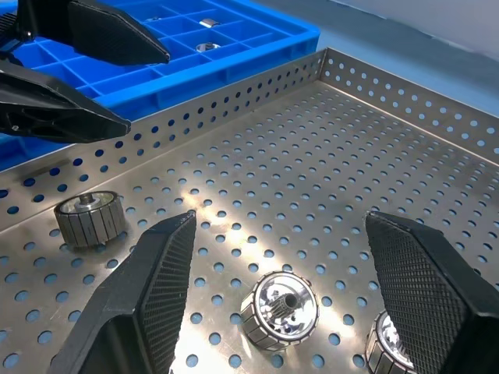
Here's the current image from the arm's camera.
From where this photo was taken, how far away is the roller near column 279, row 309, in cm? 16.1 cm
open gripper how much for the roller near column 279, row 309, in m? 0.046 m
